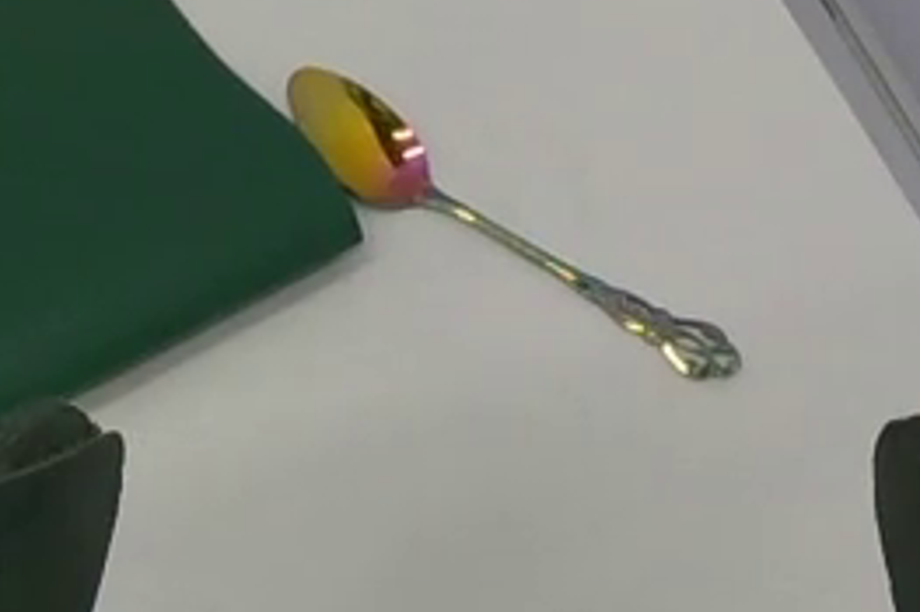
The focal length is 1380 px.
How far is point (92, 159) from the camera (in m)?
0.52
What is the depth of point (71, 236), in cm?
49.4
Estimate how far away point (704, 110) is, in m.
0.60
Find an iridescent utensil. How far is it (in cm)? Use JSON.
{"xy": [358, 131], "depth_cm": 52.5}
